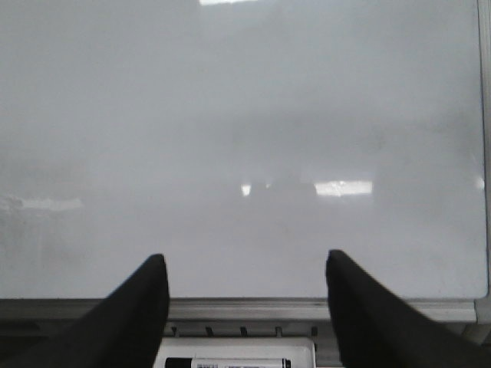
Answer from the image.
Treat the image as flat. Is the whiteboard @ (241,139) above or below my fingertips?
above

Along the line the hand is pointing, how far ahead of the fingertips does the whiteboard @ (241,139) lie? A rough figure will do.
about 20 centimeters

